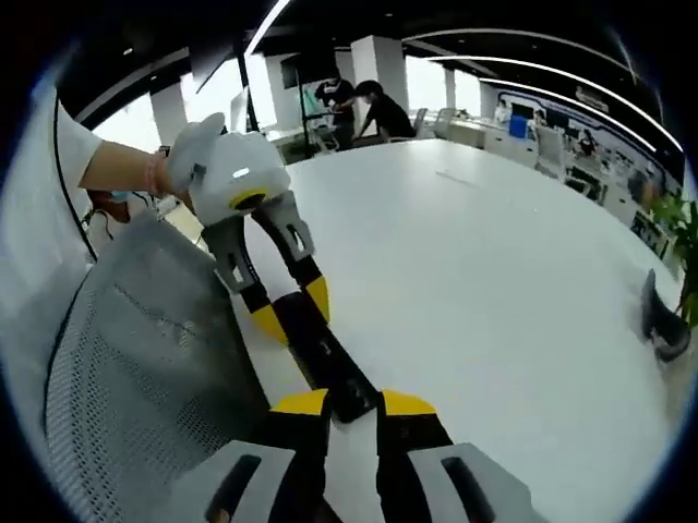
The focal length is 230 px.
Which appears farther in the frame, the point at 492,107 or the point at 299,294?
the point at 492,107

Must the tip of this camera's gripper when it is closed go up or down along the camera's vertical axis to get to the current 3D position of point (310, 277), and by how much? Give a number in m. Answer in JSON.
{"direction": "up", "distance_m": 0.058}

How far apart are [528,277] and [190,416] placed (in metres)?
0.402

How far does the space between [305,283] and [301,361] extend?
71mm

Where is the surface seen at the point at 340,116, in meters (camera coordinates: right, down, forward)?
(-0.113, -1.780, 2.036)

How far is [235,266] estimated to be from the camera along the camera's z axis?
180 mm

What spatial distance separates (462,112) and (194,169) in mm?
4865

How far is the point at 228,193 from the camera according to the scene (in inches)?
4.62

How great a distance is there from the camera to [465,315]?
22.0cm

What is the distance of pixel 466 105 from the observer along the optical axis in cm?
339.1

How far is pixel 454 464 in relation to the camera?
0.043 meters

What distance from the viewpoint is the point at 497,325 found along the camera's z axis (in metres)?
0.204

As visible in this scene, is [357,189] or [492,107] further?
[492,107]

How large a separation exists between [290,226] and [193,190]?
9.6 cm

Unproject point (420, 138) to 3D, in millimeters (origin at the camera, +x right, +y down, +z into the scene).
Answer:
(690, -1410, 1914)

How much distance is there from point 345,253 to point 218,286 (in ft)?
0.605

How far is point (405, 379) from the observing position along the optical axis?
0.179m

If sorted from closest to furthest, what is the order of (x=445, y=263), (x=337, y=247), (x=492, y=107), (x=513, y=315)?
(x=513, y=315)
(x=445, y=263)
(x=337, y=247)
(x=492, y=107)

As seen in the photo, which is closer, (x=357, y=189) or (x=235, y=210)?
(x=235, y=210)

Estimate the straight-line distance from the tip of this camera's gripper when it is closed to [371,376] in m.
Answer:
0.064

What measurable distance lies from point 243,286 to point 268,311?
0.032 meters

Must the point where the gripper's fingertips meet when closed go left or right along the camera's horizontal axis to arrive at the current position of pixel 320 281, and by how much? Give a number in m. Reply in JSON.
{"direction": "left", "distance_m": 0.040}

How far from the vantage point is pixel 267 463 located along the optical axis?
47mm

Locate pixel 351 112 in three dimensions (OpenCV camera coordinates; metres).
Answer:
(0.005, -1.885, 2.096)

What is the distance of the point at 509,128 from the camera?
201.1 cm

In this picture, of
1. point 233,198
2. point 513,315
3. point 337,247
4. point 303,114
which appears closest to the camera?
point 233,198

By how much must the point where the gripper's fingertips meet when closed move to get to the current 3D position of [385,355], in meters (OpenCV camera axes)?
(0.020, 0.013, 0.071)
